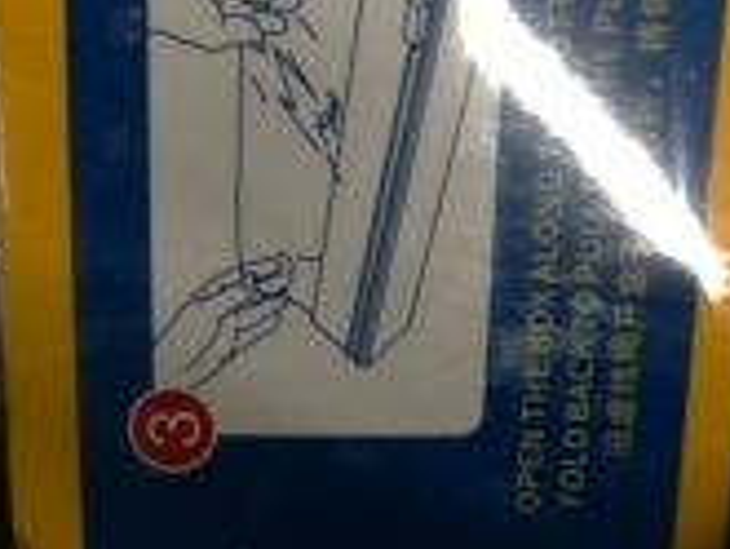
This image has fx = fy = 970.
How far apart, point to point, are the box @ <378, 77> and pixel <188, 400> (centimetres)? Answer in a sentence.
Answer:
The distance of the box @ <378, 77> from pixel <188, 400> is about 2.2 centimetres.
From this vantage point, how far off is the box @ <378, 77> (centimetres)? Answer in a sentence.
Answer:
From where the picture was taken, the box @ <378, 77> is about 5.5 centimetres away.
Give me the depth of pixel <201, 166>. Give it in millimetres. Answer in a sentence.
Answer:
In camera coordinates, pixel <201, 166> has a depth of 55 millimetres.
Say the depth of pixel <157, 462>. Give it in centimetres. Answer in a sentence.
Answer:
Pixel <157, 462> appears at a camera distance of 5.8 centimetres.
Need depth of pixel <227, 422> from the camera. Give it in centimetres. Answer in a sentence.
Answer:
The estimated depth of pixel <227, 422> from the camera is 5.8 centimetres.
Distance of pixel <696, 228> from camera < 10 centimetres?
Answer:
Yes
